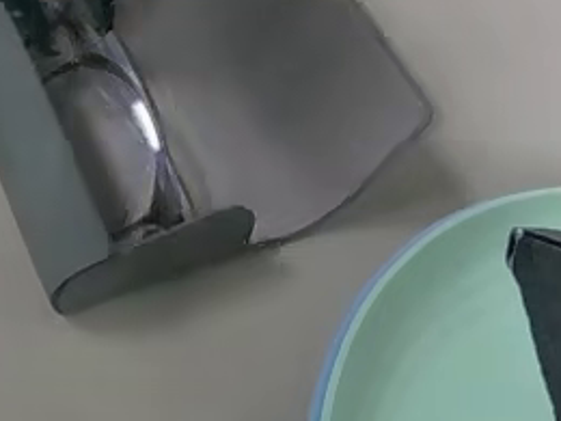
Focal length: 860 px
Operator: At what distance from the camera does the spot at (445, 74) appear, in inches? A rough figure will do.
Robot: Looks like 11 inches.
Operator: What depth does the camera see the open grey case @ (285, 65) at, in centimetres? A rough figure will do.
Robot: About 25 centimetres from the camera.
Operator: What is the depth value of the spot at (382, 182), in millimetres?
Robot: Approximately 254 millimetres.
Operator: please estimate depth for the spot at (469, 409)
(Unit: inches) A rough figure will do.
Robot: Close to 9 inches.
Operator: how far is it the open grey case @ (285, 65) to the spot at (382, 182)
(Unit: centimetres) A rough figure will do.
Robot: That's roughly 4 centimetres.
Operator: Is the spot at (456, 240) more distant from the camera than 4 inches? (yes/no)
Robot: yes
